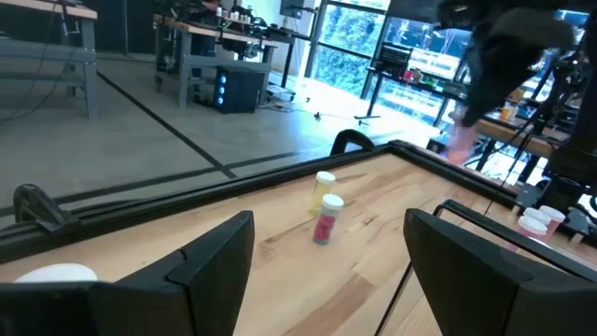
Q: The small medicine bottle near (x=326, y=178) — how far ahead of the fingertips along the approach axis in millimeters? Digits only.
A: 293
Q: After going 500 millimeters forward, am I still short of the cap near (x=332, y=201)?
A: no
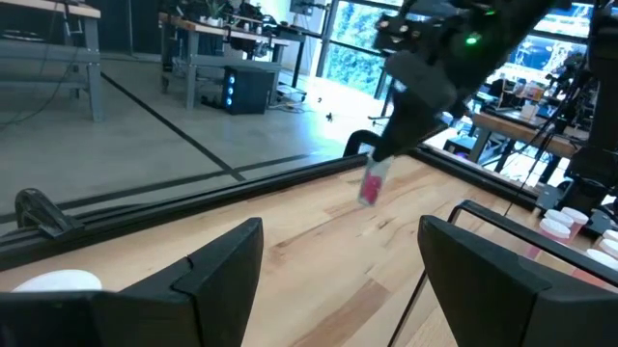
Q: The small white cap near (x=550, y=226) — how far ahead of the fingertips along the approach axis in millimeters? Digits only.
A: 229
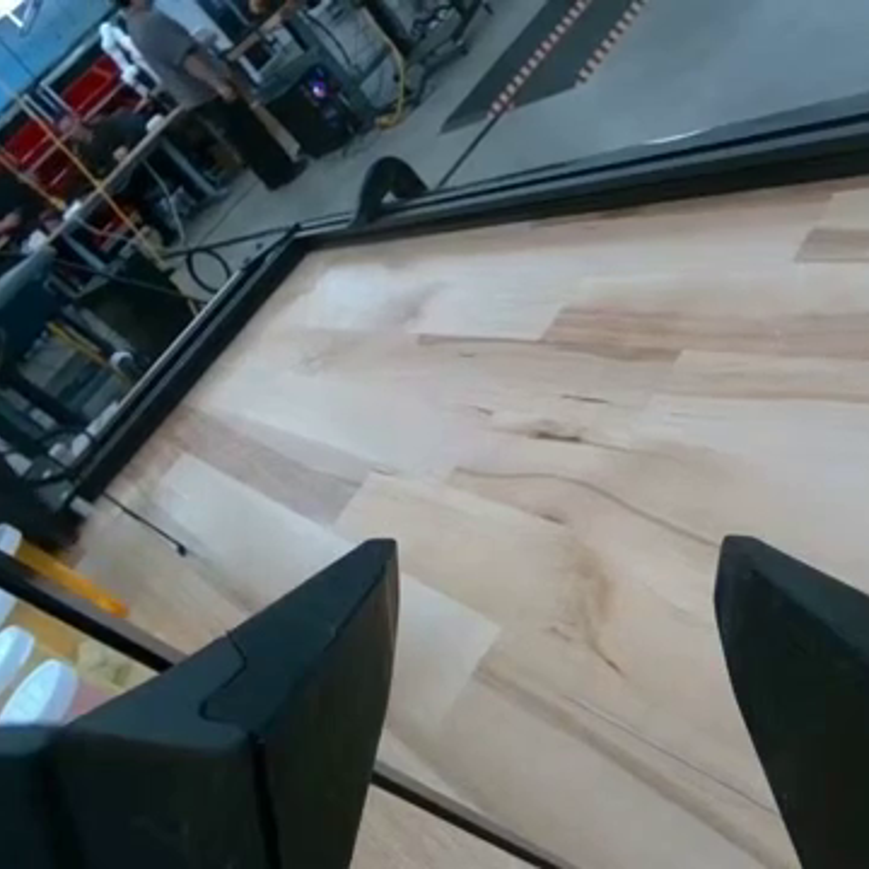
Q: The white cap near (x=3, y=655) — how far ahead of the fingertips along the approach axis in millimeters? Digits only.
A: 119
